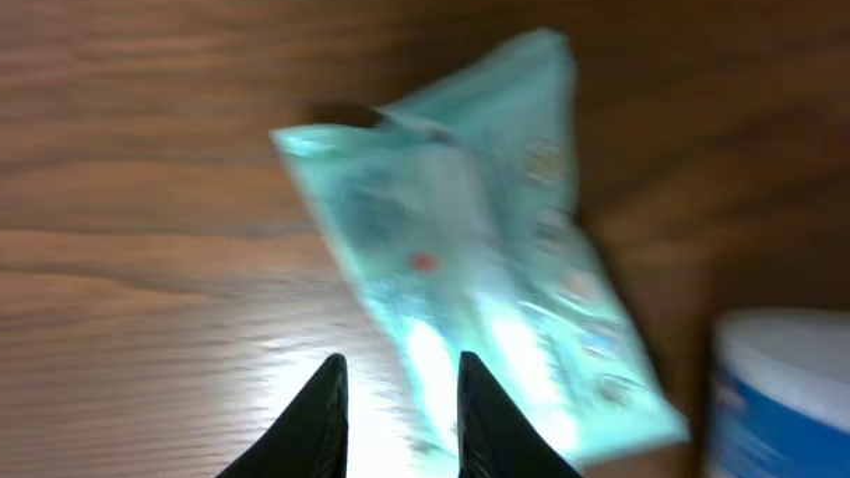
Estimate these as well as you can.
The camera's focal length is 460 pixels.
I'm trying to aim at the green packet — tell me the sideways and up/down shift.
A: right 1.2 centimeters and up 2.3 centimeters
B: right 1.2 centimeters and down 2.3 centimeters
A: right 1.2 centimeters and up 2.3 centimeters
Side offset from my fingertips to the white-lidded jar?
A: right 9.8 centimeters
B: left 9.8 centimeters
A: right 9.8 centimeters
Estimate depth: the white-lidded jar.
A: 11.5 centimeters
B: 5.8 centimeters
A: 11.5 centimeters
